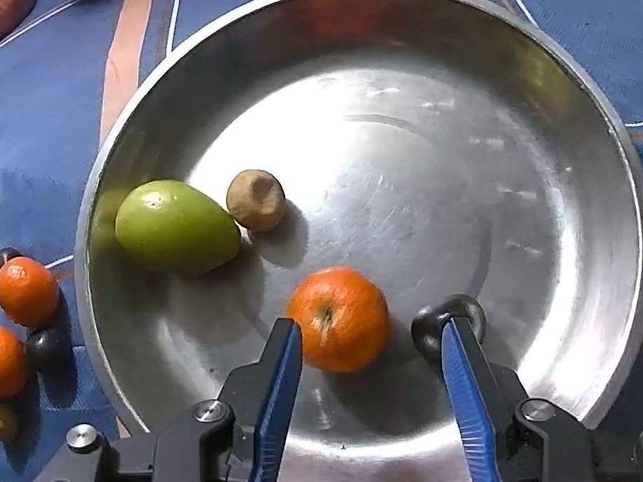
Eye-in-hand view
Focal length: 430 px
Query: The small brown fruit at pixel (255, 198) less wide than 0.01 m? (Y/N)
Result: N
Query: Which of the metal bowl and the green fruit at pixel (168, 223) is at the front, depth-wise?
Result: That would be the green fruit.
